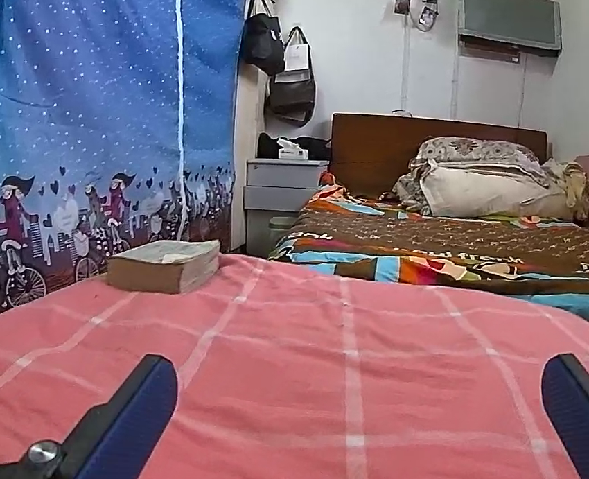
**How far from the camera would you say the pink checked cloth at (348, 423) is? (Unit: m) Leave out the unit.**
0.218

**Depth estimate for the thick book, please. (Unit: m) Leave out the unit.**
0.413

**Where in the image can you see a blue fabric wardrobe?**
(71, 97)

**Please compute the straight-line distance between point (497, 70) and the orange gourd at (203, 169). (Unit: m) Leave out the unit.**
not in the image

**Compute the norm of the vector from point (20, 430) to point (366, 53). (Unit: m) Leave out the unit.**
2.824

